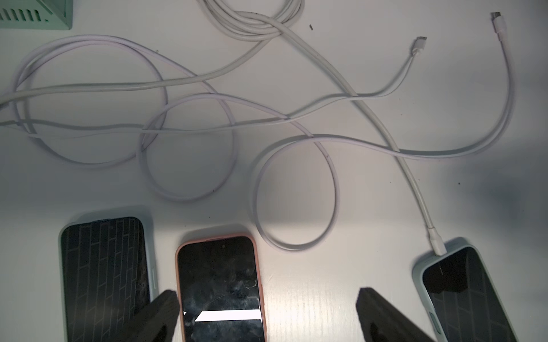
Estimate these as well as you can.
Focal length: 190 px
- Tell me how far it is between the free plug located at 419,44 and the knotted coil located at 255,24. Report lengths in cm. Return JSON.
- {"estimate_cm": 19}
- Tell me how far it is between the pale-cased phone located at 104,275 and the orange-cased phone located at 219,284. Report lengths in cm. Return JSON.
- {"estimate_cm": 10}
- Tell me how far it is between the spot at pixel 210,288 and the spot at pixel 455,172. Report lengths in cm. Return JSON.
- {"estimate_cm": 28}
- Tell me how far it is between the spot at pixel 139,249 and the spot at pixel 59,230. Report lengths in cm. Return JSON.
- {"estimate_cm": 8}
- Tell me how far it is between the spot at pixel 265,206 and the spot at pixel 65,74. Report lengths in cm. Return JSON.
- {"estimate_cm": 23}
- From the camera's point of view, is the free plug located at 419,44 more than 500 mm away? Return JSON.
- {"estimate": false}
